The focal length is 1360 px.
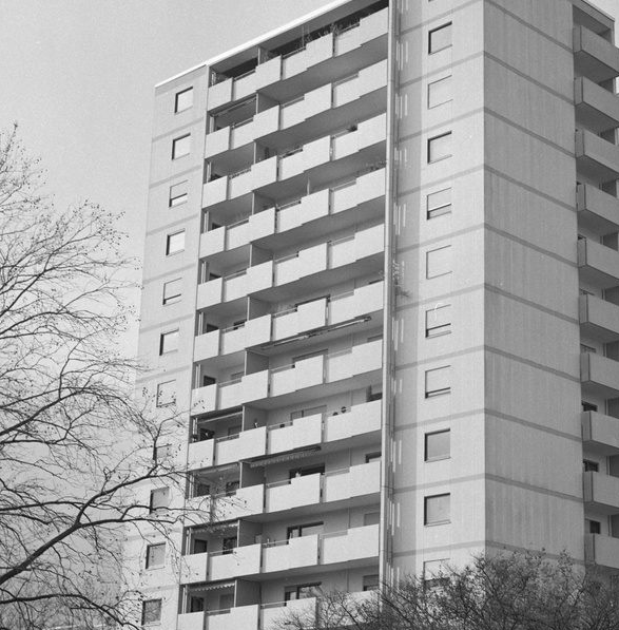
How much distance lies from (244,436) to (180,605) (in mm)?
8102

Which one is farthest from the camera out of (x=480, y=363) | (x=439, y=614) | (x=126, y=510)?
(x=480, y=363)

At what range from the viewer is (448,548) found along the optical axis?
5173cm

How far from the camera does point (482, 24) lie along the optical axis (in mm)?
58542

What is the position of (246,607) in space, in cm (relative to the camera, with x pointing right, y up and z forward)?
(-265, -1230, 5746)

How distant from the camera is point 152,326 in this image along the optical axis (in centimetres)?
6796

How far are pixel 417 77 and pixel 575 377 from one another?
1513 cm

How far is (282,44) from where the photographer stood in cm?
6915

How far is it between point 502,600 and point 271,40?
44798 mm

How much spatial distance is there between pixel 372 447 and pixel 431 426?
4388 mm

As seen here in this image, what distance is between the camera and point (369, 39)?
62.6m

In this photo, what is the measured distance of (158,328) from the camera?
6769 cm

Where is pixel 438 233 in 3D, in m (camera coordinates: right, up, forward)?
(5.42, 3.42, 57.08)

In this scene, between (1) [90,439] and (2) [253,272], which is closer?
(1) [90,439]

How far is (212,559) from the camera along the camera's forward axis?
197ft

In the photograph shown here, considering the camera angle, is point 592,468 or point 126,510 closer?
point 126,510

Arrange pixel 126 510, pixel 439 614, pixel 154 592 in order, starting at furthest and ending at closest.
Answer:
pixel 154 592
pixel 126 510
pixel 439 614

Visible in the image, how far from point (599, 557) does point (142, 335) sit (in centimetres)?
2555

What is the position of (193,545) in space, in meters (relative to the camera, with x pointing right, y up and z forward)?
(-5.29, -10.51, 62.56)

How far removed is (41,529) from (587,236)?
119 feet

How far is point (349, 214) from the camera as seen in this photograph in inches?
2443

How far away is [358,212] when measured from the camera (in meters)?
61.8

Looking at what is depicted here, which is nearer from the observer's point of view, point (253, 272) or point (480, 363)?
point (480, 363)
